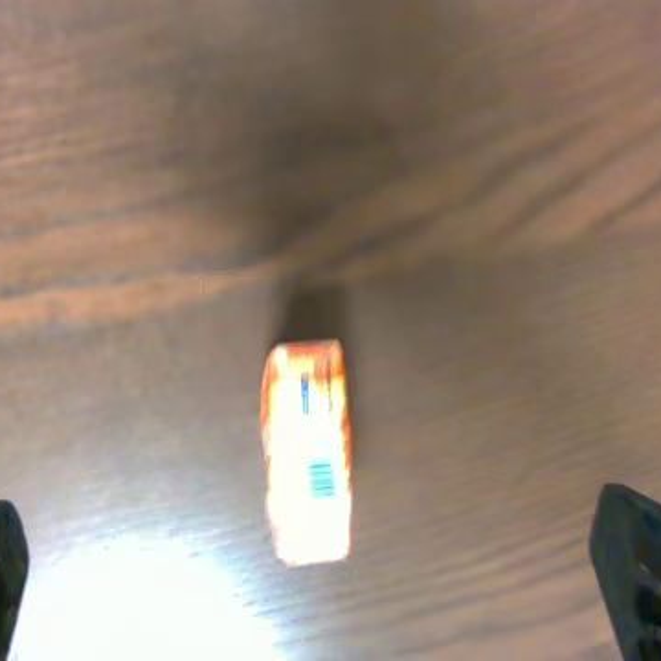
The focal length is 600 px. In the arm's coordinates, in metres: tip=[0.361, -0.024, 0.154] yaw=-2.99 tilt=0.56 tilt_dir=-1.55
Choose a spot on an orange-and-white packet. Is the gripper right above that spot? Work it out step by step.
Orange-and-white packet: at (303, 392)
Where the gripper would land: (270, 470)
Offset right in the image ≈ 0.011 m
Offset up in the image ≈ 0.028 m
Image right, in the arm's axes = (cos(yaw), sin(yaw)) = (cos(-2.99), sin(-2.99)) = (-0.989, -0.151)
Image up, in the arm's axes = (-sin(yaw), cos(yaw)) = (0.151, -0.989)
Move = offset right × image right + offset up × image up = 0.011 × (-0.989, -0.151) + 0.028 × (0.151, -0.989) = (-0.007, -0.029) m
New position = tip + move = (0.361, -0.024) + (-0.007, -0.029) = (0.354, -0.053) m
Length of the move = √((-0.007)² + (-0.029)²) = 0.030 m
Lined up (within 0.02 m)? 0.030 ≥ 0.02, so no
